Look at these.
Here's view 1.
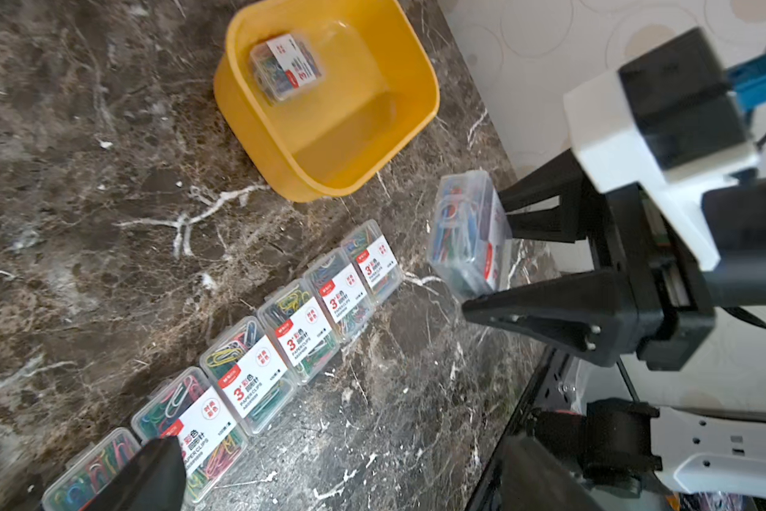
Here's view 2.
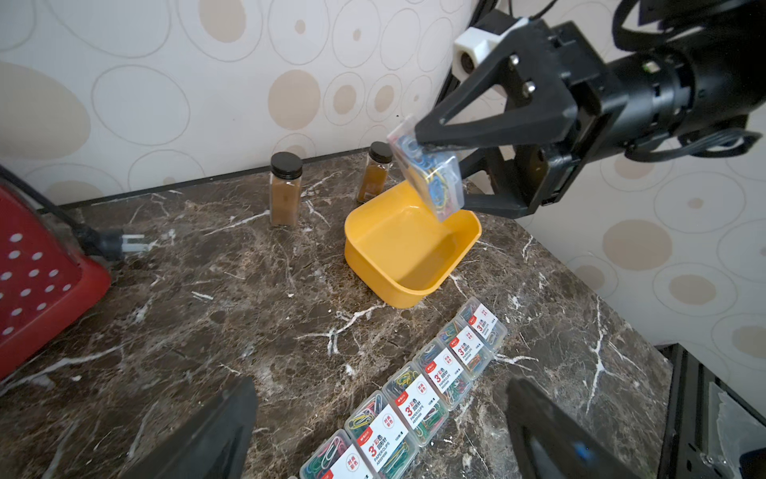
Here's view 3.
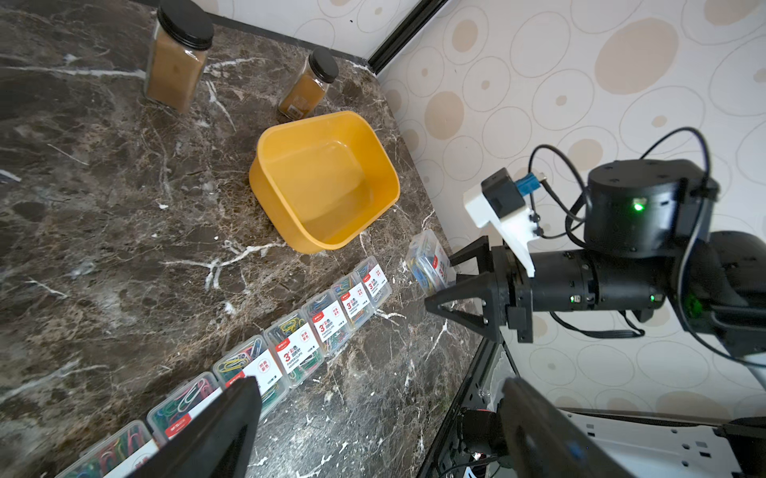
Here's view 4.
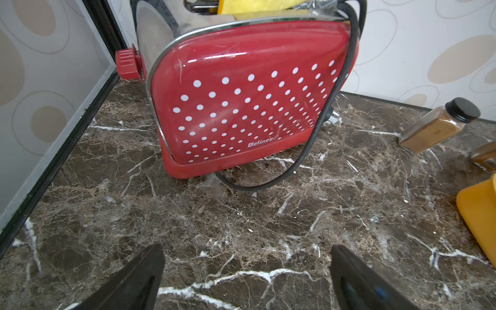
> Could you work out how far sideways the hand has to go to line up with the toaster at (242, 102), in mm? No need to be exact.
4 mm to the left.
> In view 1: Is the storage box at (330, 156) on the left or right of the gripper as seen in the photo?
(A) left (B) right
A
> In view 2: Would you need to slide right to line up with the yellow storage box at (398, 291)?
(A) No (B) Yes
B
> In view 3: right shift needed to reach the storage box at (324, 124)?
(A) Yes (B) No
B
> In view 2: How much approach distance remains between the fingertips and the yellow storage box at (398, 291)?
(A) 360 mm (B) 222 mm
B
